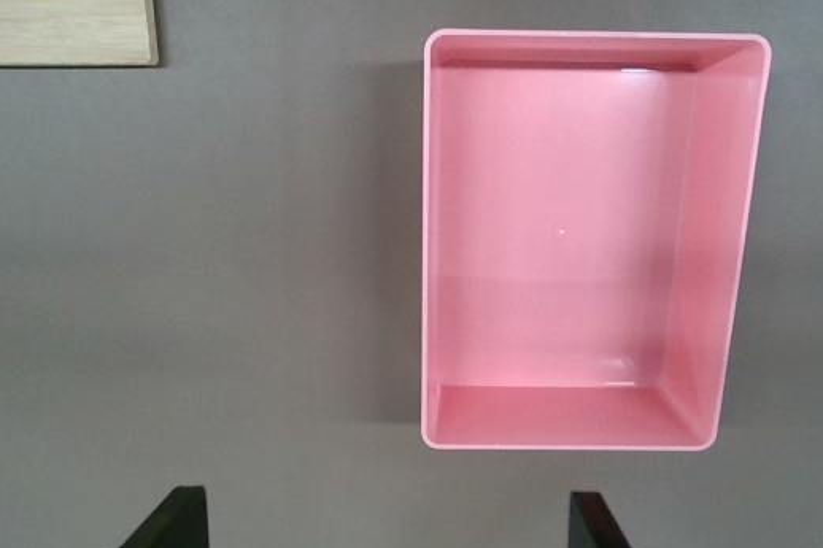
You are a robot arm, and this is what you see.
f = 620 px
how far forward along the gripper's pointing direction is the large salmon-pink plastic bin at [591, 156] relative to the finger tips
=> 39.1 cm.
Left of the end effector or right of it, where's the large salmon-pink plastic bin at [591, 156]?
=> Right.
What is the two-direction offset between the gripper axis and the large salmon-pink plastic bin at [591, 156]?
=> Right by 15.2 cm, up by 12.3 cm.
